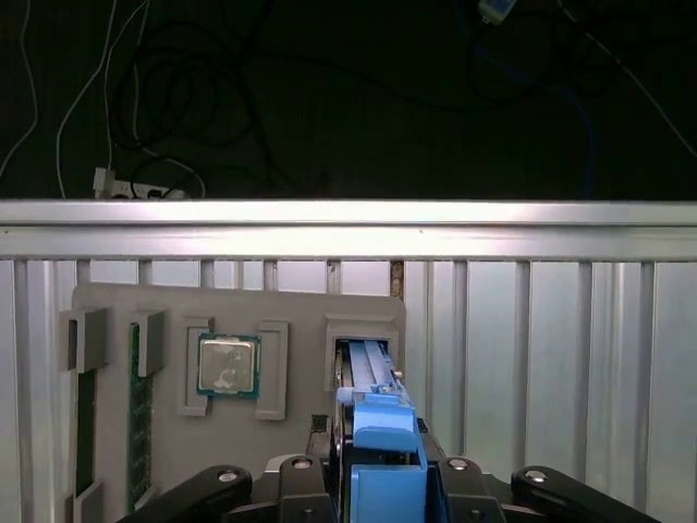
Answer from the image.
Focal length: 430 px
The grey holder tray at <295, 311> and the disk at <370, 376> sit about 4.2 inches from each other.
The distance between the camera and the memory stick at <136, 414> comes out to 9.9 inches.
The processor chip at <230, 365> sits 10.0 inches from the camera.
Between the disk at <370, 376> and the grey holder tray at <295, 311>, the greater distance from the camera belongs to the grey holder tray.
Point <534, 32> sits 42.4 inches from the camera.
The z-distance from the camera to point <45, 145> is 43.7 inches.
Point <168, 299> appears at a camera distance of 10.5 inches.
